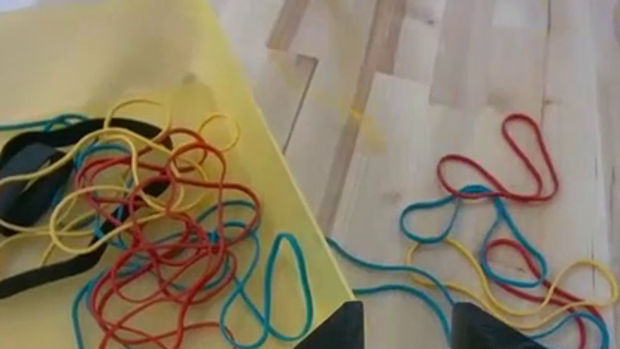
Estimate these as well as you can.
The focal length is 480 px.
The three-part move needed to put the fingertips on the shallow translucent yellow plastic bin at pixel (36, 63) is 0.216 m left, 0.057 m up and 0.219 m forward.
